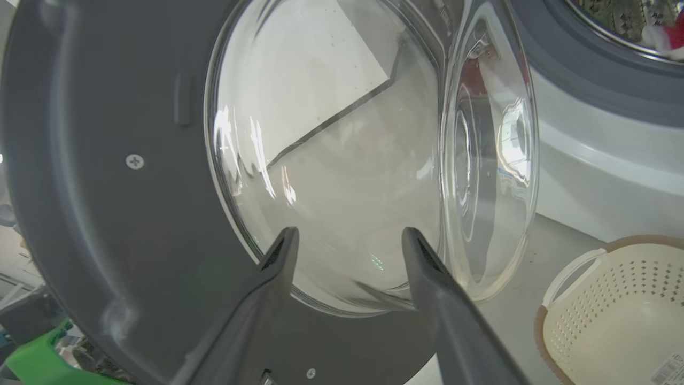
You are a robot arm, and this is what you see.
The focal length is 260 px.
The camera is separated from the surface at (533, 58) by 29.5 cm.
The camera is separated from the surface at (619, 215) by 34.5 cm.
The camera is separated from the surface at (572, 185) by 38.0 cm.
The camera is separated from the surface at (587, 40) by 28.4 cm.
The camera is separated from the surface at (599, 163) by 31.4 cm.
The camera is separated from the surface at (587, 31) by 28.6 cm.
